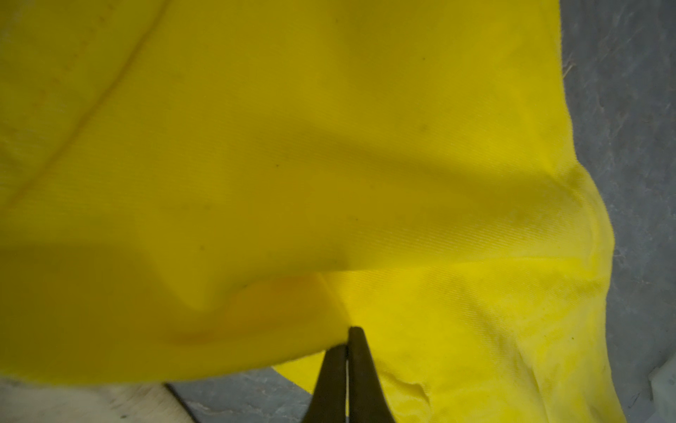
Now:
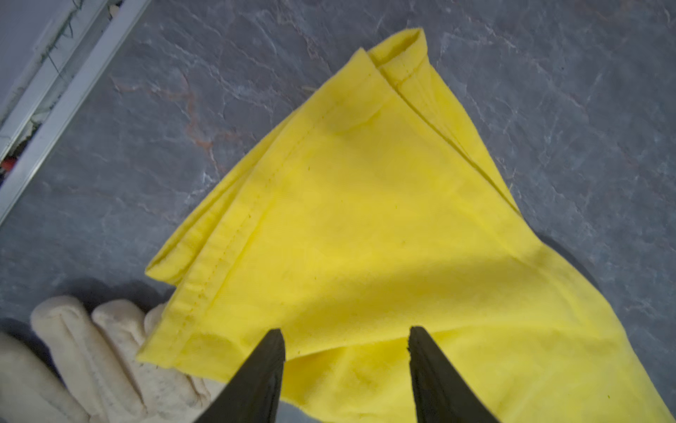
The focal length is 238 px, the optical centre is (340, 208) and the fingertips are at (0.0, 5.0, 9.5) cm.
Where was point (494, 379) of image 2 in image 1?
[486, 315]
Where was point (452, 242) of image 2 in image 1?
[485, 140]
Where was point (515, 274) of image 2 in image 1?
[548, 196]
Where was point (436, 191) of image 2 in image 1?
[483, 49]
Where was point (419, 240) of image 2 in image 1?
[446, 128]
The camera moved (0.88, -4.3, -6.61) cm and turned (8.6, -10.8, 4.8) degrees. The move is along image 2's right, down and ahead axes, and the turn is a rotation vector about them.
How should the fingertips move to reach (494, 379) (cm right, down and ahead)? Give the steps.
Same point in image 1: (486, 315)
Lens distortion: small
Corrected for the turn = (486, 315) rotated by (-8.6, 10.8, -4.8) degrees = (588, 366)
Shift in x = 588 - 494 = 94 px
Pixels from centre = 588 - 340 = 248 px
Depth = (focal length · move right - pixels from centre · move ahead) / shift = (238 · 0.88 - 248 · (-6.61)) / 94 = (209.44 - (-1639.28)) / 94 = 1848.72 / 94 = 19.7 cm
Right of the camera ≈ 12.8 cm
Down from the camera ≈ 13.3 cm
From the fingertips = (right, down, depth) - fingertips = (12.8, 13.3, 19.7) - (0.0, 5.0, 9.5) = (12.8, 8.3, 10.2) cm
Would closing now pinch that exact spot? no
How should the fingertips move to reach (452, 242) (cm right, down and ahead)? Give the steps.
Same point in image 1: (485, 140)
Lens distortion: small
Corrected for the turn = (485, 140) rotated by (-8.6, 10.8, -4.8) degrees = (542, 155)
Shift in x = 542 - 452 = 90 px
Pixels from centre = 542 - 340 = 202 px
Depth = (focal length · move right - pixels from centre · move ahead) / shift = (238 · 0.88 - 202 · (-6.61)) / 90 = (209.44 - (-1335.22)) / 90 = 1544.66 / 90 = 17.2 cm
Right of the camera ≈ 8.1 cm
Down from the camera ≈ 2.3 cm
From the fingertips = (right, down, depth) - fingertips = (8.1, 2.3, 17.2) - (0.0, 5.0, 9.5) = (8.1, -2.7, 7.7) cm
Would closing now pinch that exact spot? no
